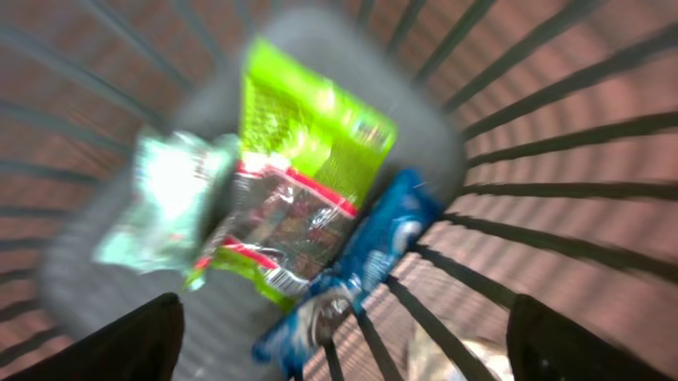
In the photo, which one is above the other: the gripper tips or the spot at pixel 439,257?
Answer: The spot at pixel 439,257
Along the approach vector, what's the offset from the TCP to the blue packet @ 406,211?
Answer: 163 millimeters
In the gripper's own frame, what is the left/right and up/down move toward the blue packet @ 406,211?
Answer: Right: 52 millimeters / down: 59 millimeters
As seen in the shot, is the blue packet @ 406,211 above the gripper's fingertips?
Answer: Yes
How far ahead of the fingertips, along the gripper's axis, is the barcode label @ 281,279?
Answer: 152 millimeters
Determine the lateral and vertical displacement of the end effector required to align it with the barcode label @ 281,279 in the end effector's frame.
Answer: Left: 48 millimeters / down: 118 millimeters
